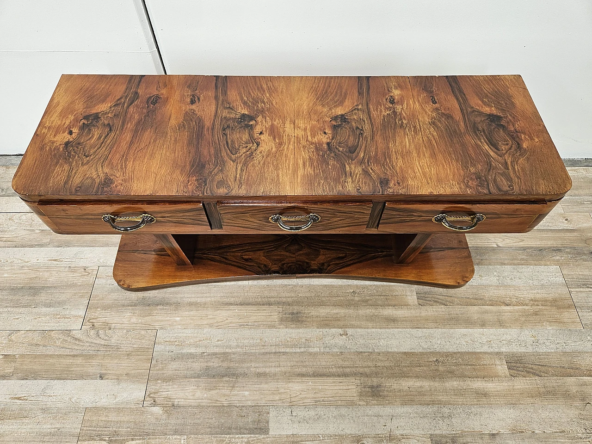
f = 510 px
Tell me which is bigger: the curved base platform @ column 291, row 260 or the drawer @ column 98, row 225.
the curved base platform
The center drawer @ column 294, row 218 vs the wooden console table @ column 290, row 175: which is larger in real life?
the wooden console table
Between the drawer front @ column 490, row 212 and the curved base platform @ column 291, row 260, what's closest to the camera?
the drawer front
Compute the real length of the drawer front @ column 490, row 212. Use centimetres. Spell it out.
forty centimetres
What depth would a depth sensor at the camera report for the wooden console table @ column 290, row 175 (centimetres)? Spell it out.
one hundred fourteen centimetres
